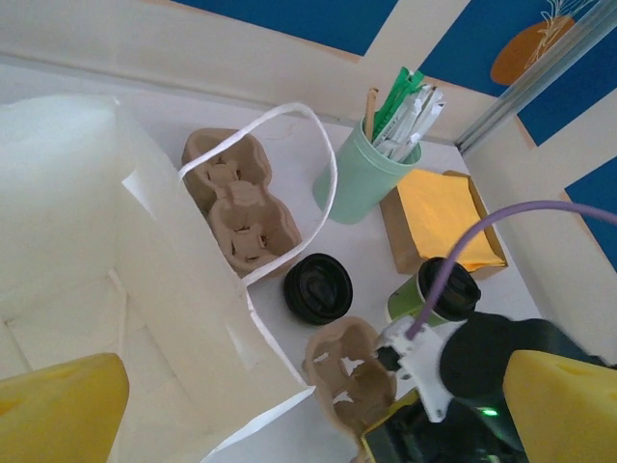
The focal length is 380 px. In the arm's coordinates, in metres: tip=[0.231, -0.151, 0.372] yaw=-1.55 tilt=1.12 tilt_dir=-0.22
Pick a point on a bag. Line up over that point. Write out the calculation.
Bag: pixel (86, 242)
Where the gripper would land: below the picture
Gap right in the picture ≈ -0.104 m
Gap up in the picture ≈ 0.166 m
Picture right, in the arm's axes = (cos(yaw), sin(yaw)) = (cos(-1.55), sin(-1.55)) = (0.021, -1.000)
Picture up, in the arm's axes = (-sin(yaw), cos(yaw)) = (1.000, 0.021)
Move = gap right × picture right + gap up × picture up = -0.104 × (0.021, -1.000) + 0.166 × (1.000, 0.021) = (0.164, 0.107) m
Goal = tip + move = (0.231, -0.151) + (0.164, 0.107) = (0.395, -0.044) m
Distance to move = √(0.164² + 0.107²) = 0.196 m
Already lined up (within 0.02 m)? 0.196 ≥ 0.02, so no
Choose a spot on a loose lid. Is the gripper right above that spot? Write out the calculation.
Loose lid: pixel (316, 286)
Where the gripper would land: below the picture
Gap right in the picture ≈ 0.162 m
Gap up in the picture ≈ 0.206 m
Picture right, in the arm's axes = (cos(yaw), sin(yaw)) = (cos(-1.55), sin(-1.55)) = (0.021, -1.000)
Picture up, in the arm's axes = (-sin(yaw), cos(yaw)) = (1.000, 0.021)
Move = gap right × picture right + gap up × picture up = 0.162 × (0.021, -1.000) + 0.206 × (1.000, 0.021) = (0.209, -0.158) m
Goal = tip + move = (0.231, -0.151) + (0.209, -0.158) = (0.440, -0.309) m
Distance to move = √(0.209² + (-0.158)²) = 0.262 m
Lined up (within 0.02 m)? 0.262 ≥ 0.02, so no
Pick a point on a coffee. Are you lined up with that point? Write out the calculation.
Coffee: pixel (455, 290)
Where the gripper would land: below the picture
Gap right in the picture ≈ 0.313 m
Gap up in the picture ≈ 0.189 m
Picture right, in the arm's axes = (cos(yaw), sin(yaw)) = (cos(-1.55), sin(-1.55)) = (0.021, -1.000)
Picture up, in the arm's axes = (-sin(yaw), cos(yaw)) = (1.000, 0.021)
Move = gap right × picture right + gap up × picture up = 0.313 × (0.021, -1.000) + 0.189 × (1.000, 0.021) = (0.196, -0.309) m
Goal = tip + move = (0.231, -0.151) + (0.196, -0.309) = (0.427, -0.460) m
Distance to move = √(0.196² + (-0.309)²) = 0.366 m
Lined up (within 0.02 m)? 0.366 ≥ 0.02, so no
